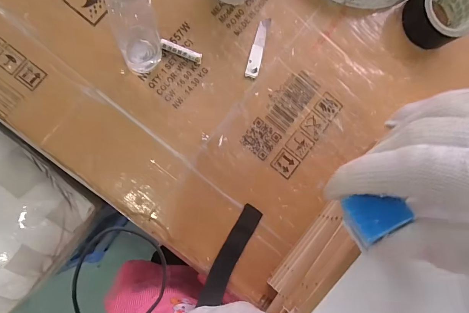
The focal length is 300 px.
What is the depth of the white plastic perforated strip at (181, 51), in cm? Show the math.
Edge pixels: (160, 42), (201, 60)
Physical size parallel to the image plane: about 6.8 cm
Size in pixels = sqrt((201 - 160)^2 + (60 - 42)^2) = 45 px
Depth = focal length * physical size / size in pixels = 300 * 6.8 / 45 = 45.3 cm
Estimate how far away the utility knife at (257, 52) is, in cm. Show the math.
Edge pixels: (265, 18), (250, 78)
Physical size parallel to the image plane: about 9.7 cm
Size in pixels = sqrt((265 - 250)^2 + (78 - 18)^2) = 62 px
Depth = focal length * physical size / size in pixels = 300 * 9.7 / 62 = 46.9 cm
